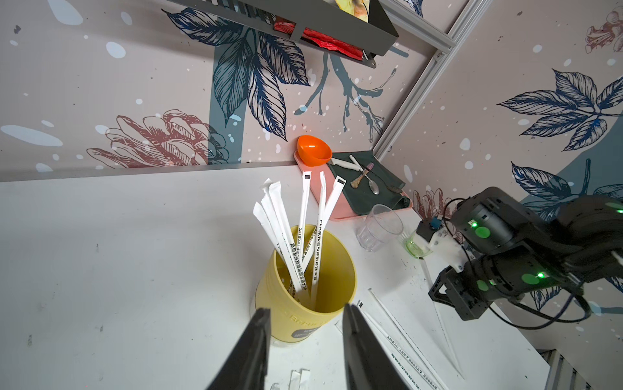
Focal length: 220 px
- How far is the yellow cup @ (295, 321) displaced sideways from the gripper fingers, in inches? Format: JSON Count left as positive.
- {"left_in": 0.6}
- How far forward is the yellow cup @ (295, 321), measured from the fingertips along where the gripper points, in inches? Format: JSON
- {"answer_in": 4.3}
